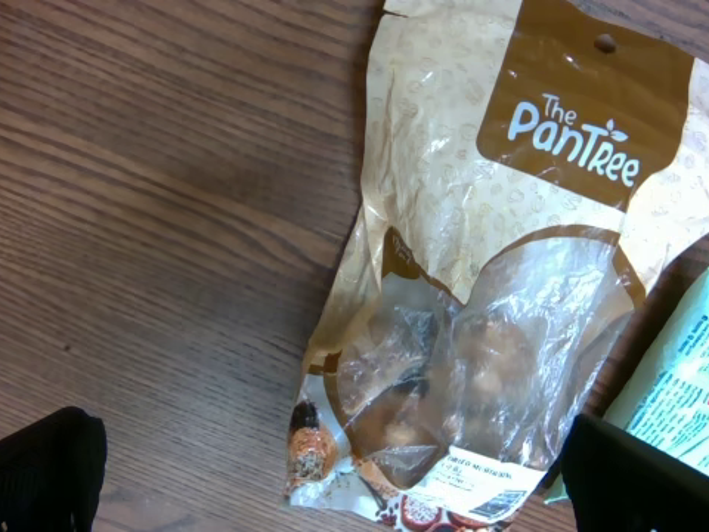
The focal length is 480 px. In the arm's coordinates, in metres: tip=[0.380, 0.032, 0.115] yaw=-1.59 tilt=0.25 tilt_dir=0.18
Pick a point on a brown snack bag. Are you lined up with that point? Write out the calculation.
Brown snack bag: at (564, 139)
Spot straight below the gripper: (336, 291)
Gap right in the image: about 0.076 m
Gap up in the image: about 0.062 m
Image right, in the arm's axes = (cos(yaw), sin(yaw)) = (cos(-1.59), sin(-1.59)) = (-0.019, -1.000)
Image up, in the arm's axes = (-sin(yaw), cos(yaw)) = (1.000, -0.019)
Move = gap right * image right + gap up * image up = 0.076 * (-0.019, -1.000) + 0.062 * (1.000, -0.019) = (0.061, -0.077) m
New position = tip + move = (0.380, 0.032) + (0.061, -0.077) = (0.441, -0.045) m
Length of the move = sqrt(0.061^2 + (-0.077)^2) = 0.098 m
Lined up (within 0.02 m)? 0.098 >= 0.02, so no
